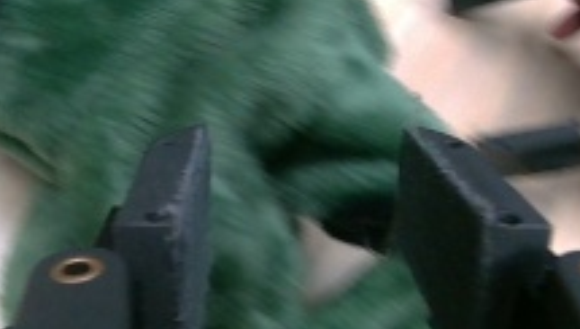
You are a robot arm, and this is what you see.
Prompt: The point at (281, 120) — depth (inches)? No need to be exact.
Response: 6 inches

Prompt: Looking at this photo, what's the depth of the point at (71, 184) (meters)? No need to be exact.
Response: 0.14 meters

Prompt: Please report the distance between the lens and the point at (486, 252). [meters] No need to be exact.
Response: 0.08 meters

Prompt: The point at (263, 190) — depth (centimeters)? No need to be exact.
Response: 14 centimeters

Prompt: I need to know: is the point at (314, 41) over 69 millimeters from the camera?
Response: Yes

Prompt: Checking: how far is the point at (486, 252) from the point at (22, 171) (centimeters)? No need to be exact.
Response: 15 centimeters

